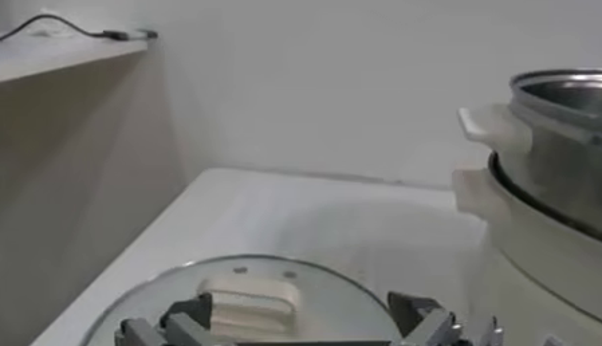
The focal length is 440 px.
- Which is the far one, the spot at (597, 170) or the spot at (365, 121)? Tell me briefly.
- The spot at (365, 121), I'd say.
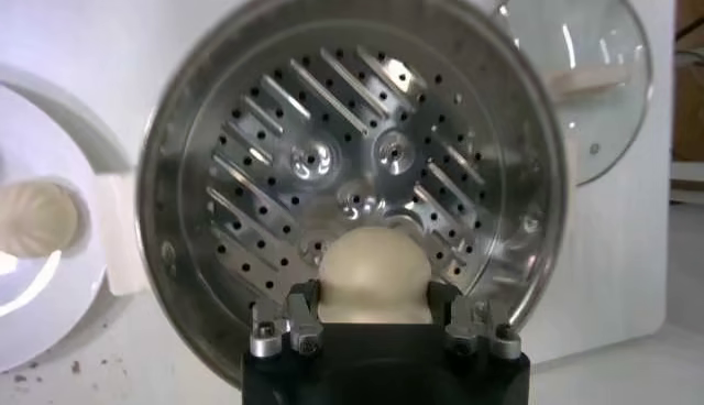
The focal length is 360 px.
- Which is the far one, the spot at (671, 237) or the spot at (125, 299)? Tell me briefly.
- The spot at (671, 237), I'd say.
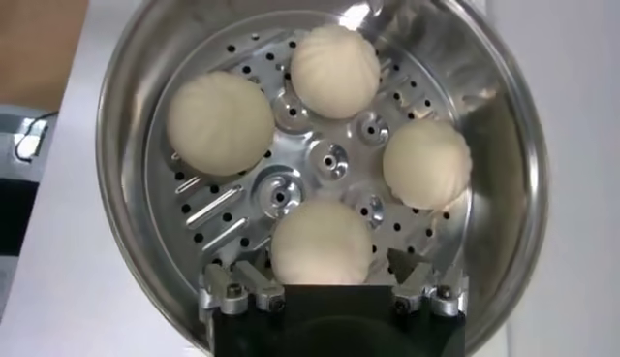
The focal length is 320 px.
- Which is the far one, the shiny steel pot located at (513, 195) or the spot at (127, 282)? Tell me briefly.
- The spot at (127, 282), I'd say.
